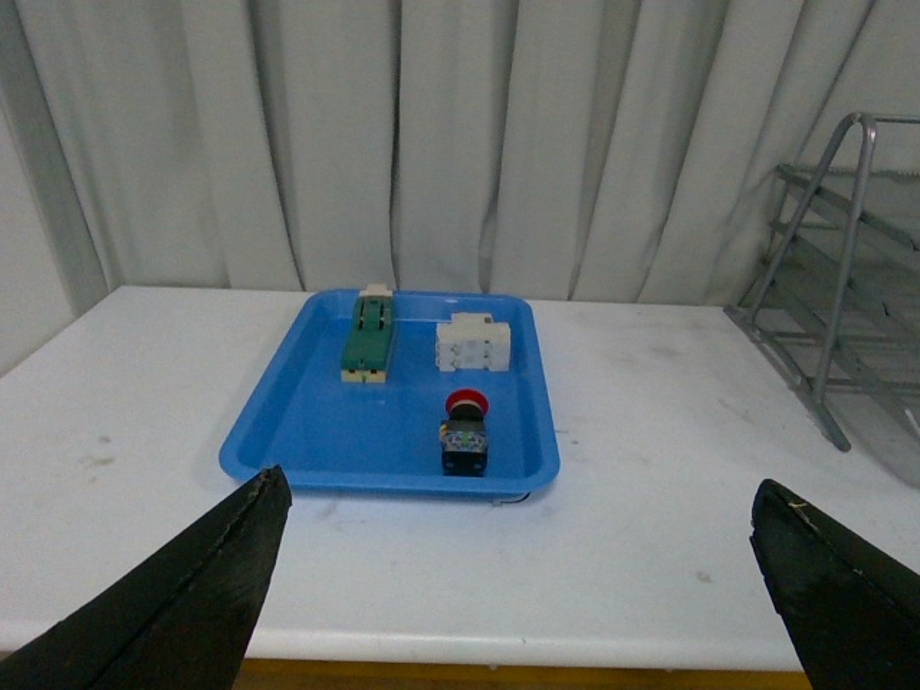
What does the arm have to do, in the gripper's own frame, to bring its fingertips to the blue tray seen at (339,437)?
0.114 meters to the left / 0.247 meters down / 0.324 meters forward.

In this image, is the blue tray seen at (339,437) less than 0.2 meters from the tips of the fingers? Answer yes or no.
No.

